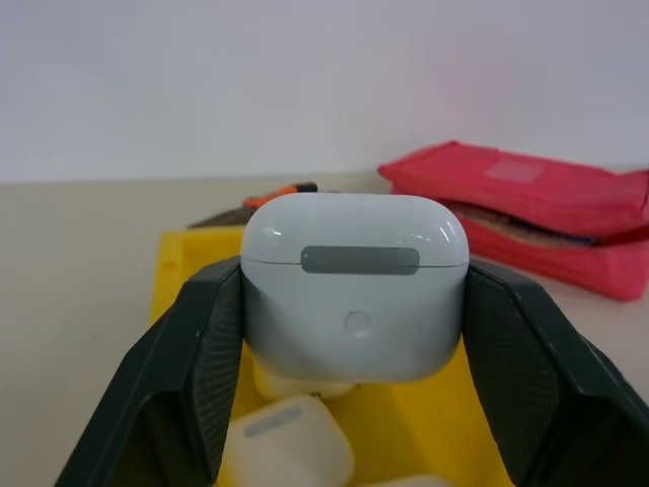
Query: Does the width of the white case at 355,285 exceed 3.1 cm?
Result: Yes
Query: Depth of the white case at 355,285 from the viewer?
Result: 8.6 cm
